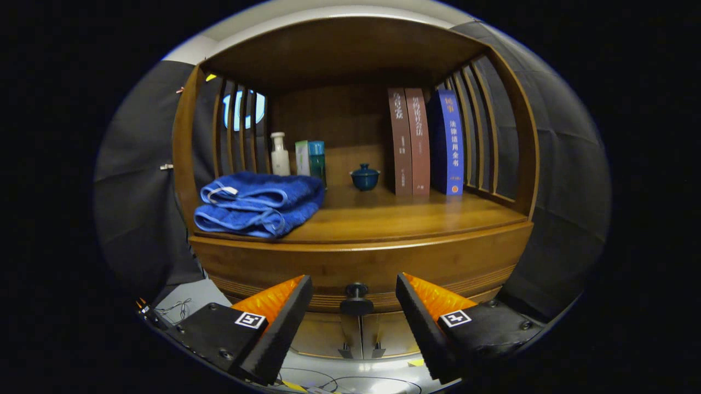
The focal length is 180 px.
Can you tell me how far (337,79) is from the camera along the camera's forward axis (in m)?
0.38

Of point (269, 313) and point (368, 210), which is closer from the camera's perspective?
point (269, 313)

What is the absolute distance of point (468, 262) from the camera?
17.9cm

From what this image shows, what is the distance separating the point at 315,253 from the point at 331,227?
0.178 feet

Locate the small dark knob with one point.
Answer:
(356, 298)

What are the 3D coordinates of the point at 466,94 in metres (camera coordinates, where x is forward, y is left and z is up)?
(0.291, -0.275, 0.310)

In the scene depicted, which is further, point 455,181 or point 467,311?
point 455,181

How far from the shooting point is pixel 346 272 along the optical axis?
0.608ft

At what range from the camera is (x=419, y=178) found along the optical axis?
352 millimetres

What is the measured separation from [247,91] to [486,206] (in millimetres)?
611

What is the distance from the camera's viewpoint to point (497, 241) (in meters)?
0.17

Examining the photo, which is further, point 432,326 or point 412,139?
point 412,139

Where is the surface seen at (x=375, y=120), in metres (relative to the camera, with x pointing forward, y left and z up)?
(0.459, -0.060, 0.277)

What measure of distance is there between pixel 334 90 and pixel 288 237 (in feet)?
1.61

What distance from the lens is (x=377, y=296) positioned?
0.631 ft

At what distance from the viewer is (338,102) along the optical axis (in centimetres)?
44.4

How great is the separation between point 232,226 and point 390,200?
268 millimetres

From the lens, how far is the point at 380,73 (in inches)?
13.59
